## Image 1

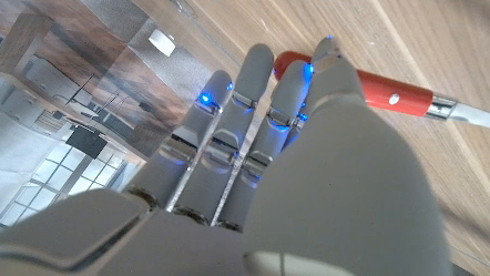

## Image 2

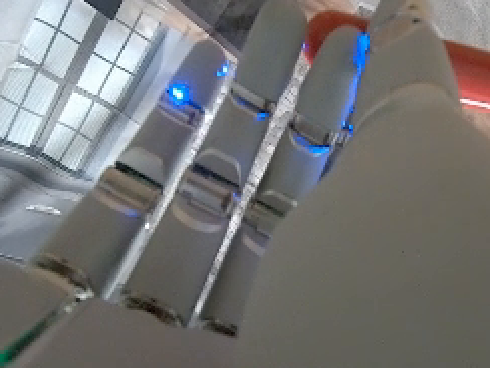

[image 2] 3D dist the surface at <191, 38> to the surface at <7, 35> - 257 mm
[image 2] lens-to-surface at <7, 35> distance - 702 mm
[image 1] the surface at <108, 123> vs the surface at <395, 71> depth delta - 510 mm
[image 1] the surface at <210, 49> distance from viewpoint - 564 mm
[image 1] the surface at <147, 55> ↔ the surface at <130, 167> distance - 293 mm
